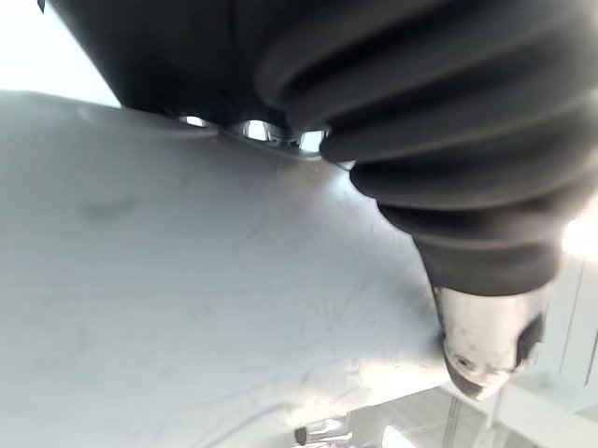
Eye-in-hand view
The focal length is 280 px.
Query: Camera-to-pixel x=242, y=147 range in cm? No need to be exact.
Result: roughly 7 centimetres
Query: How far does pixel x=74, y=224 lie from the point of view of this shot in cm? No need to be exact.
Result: roughly 7 centimetres
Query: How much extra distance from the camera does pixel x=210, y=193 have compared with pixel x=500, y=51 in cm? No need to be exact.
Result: roughly 5 centimetres
